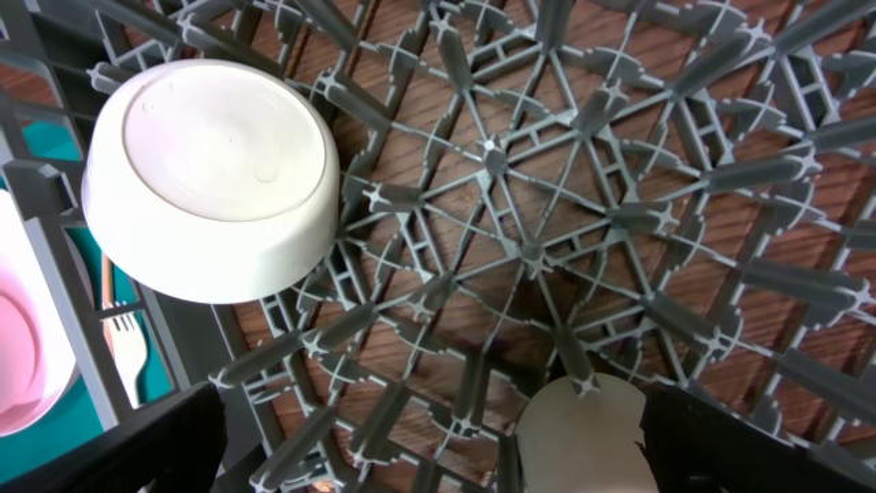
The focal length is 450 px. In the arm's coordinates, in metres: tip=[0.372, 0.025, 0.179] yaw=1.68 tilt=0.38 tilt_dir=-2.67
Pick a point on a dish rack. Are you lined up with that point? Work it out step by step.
Dish rack: pixel (786, 114)
Going straight down, the gripper lands at: (477, 281)
Gap right in the image: about 0.161 m
Gap up in the image: about 0.093 m
Image right, in the arm's axes = (cos(yaw), sin(yaw)) = (cos(1.68), sin(1.68)) = (-0.109, 0.994)
Image up, in the arm's axes = (-sin(yaw), cos(yaw)) = (-0.994, -0.109)
Move = gap right * image right + gap up * image up = 0.161 * (-0.109, 0.994) + 0.093 * (-0.994, -0.109) = (-0.110, 0.150) m
New position = tip + move = (0.372, 0.025) + (-0.110, 0.150) = (0.262, 0.175) m
Length of the move = sqrt((-0.110)^2 + 0.150^2) = 0.186 m
Lined up (within 0.02 m)? 0.186 >= 0.02, so no
